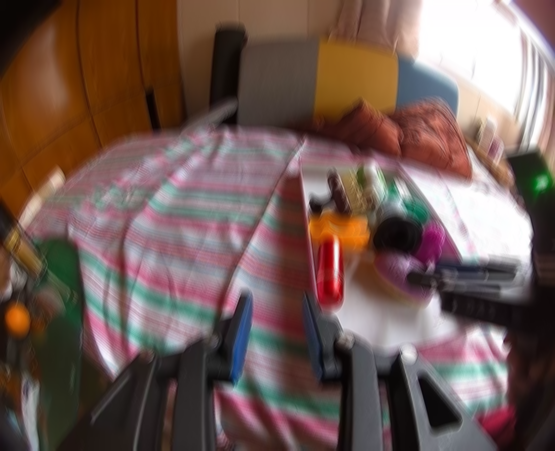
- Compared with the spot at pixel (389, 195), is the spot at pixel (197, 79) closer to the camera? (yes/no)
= no
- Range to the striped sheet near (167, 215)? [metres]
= 0.279
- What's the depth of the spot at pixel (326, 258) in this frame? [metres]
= 0.195
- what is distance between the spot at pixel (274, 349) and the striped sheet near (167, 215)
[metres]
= 0.234
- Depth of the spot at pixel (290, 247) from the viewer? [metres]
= 0.236
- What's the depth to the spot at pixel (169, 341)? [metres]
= 0.159
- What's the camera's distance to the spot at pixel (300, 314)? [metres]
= 0.183
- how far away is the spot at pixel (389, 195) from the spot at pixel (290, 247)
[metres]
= 0.165
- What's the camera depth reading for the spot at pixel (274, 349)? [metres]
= 0.160
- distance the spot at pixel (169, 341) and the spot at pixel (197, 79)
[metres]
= 1.450
